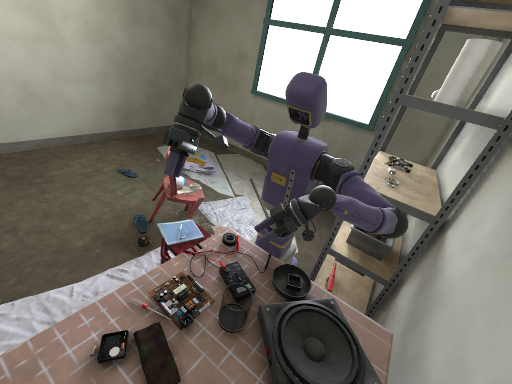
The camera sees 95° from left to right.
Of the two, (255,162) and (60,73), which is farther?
(255,162)

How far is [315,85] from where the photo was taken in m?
0.646

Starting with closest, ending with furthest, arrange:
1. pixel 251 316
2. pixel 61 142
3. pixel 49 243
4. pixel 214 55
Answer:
pixel 251 316
pixel 49 243
pixel 61 142
pixel 214 55

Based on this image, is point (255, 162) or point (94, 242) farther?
point (255, 162)

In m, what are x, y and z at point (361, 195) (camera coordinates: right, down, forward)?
(0.307, 0.010, 0.679)

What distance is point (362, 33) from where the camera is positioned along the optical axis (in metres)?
2.341

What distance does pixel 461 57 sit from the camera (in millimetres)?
913

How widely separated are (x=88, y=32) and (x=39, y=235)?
2284 millimetres

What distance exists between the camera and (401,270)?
45.76 inches

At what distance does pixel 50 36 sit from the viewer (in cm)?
234.3

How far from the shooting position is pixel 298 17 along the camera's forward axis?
2663 millimetres

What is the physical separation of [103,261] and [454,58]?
10.782ft

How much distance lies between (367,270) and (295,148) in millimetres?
879

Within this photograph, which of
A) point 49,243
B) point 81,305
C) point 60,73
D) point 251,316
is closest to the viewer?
point 251,316

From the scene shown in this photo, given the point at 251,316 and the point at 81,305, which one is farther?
the point at 81,305

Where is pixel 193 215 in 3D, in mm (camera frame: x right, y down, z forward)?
(-587, 221, 2191)

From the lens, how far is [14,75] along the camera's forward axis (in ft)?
7.406

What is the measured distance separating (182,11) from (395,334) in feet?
13.945

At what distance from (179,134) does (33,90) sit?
3.007m

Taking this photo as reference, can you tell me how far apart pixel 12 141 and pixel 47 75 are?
0.784 m

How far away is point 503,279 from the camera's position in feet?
1.674

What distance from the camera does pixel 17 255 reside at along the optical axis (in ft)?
4.872

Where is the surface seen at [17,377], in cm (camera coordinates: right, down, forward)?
(-47.4, 36.8, 46.3)
